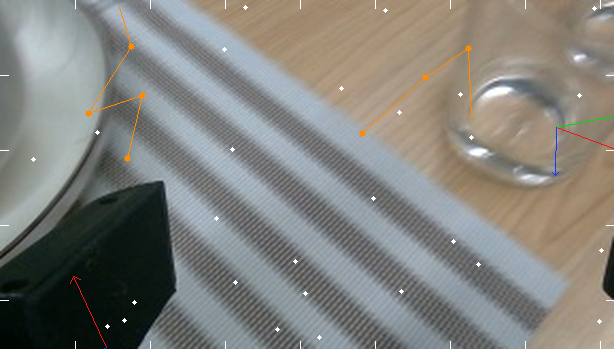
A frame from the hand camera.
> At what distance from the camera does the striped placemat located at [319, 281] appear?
0.174m.
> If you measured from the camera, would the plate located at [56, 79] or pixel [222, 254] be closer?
Pixel [222, 254] is in front.
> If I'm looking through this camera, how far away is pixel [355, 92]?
About 0.221m.
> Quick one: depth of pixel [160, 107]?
Close to 0.224m.
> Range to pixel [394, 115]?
Depth: 0.212m.
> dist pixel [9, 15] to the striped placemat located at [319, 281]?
Roughly 0.187m.
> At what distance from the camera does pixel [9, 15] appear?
0.224m or so.
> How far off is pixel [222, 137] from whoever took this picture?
The camera is 0.212m from pixel [222, 137].
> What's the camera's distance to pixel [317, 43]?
It's roughly 0.239m from the lens.
